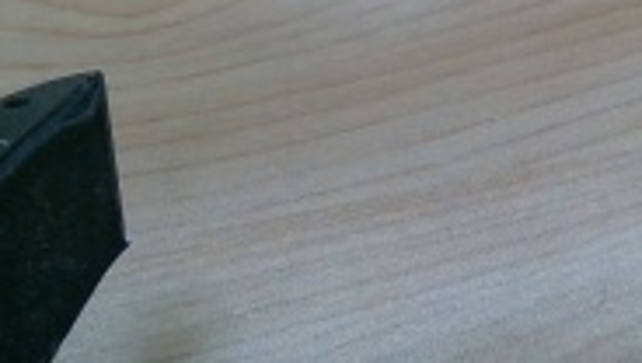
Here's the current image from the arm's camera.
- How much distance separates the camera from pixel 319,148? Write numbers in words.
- one hundred thirty-three millimetres
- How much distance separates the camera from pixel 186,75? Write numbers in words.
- one hundred forty-two millimetres
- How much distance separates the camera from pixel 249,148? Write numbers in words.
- one hundred thirty-four millimetres
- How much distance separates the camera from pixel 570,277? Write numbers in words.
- one hundred twenty millimetres
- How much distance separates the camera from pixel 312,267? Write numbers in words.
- one hundred twenty-three millimetres
